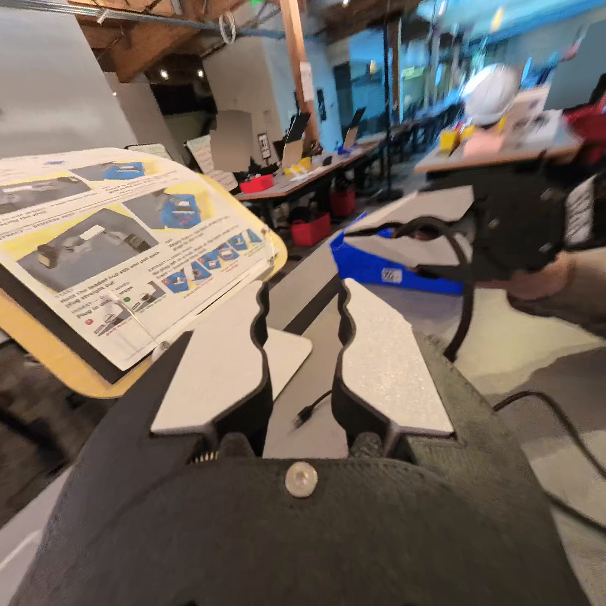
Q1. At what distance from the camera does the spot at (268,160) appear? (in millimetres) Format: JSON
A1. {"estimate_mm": 3715}

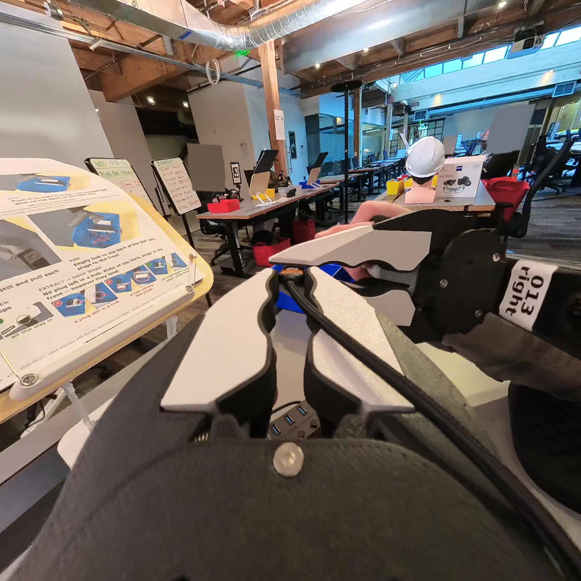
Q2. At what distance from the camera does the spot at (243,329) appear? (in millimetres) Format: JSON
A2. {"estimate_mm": 86}

